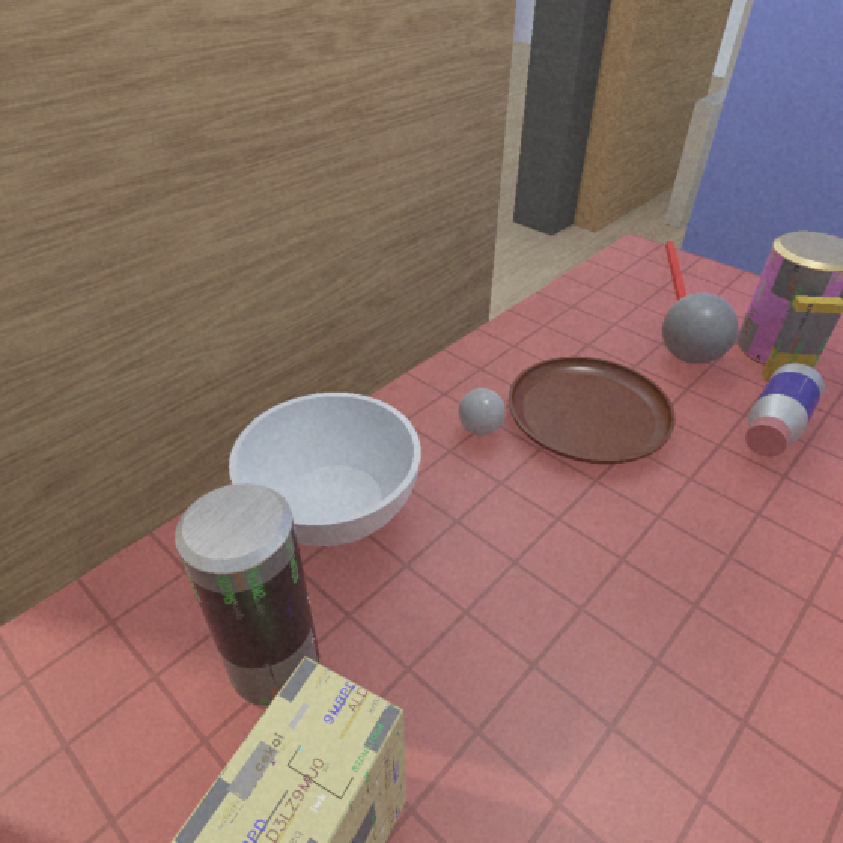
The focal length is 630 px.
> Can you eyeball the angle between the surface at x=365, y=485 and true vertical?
Approximately 90 degrees.
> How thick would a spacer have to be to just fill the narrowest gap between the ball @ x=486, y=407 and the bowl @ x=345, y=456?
Approximately 6.3cm.
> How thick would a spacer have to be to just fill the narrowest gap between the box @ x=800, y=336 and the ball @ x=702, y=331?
Approximately 3.2cm.
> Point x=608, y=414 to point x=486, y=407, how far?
Approximately 11.8cm.
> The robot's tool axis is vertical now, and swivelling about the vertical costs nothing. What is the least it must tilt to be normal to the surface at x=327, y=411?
Approximately 78 degrees.
